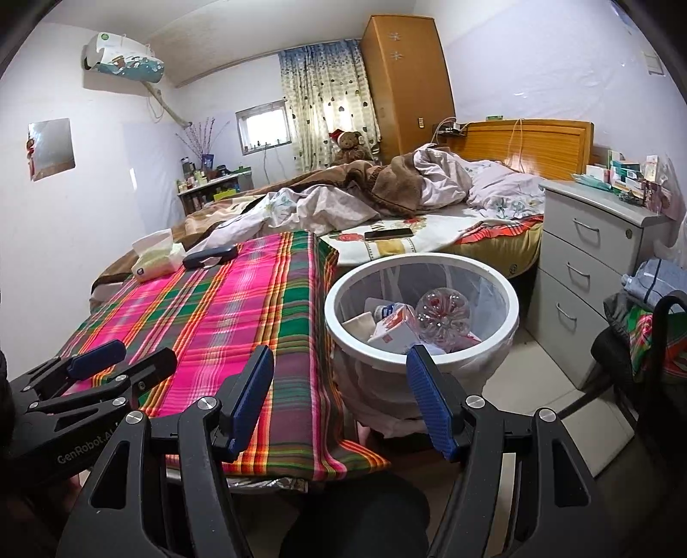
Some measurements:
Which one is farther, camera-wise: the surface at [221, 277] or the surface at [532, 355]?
the surface at [532, 355]
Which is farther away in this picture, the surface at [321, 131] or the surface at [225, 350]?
The surface at [321, 131] sits farther back.
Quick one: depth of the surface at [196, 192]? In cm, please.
Looks like 238.4 cm.
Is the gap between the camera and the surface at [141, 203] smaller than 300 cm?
yes
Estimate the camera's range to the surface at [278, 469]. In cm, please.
15.1 cm.
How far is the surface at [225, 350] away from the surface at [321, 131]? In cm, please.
Roughly 272.5 cm.
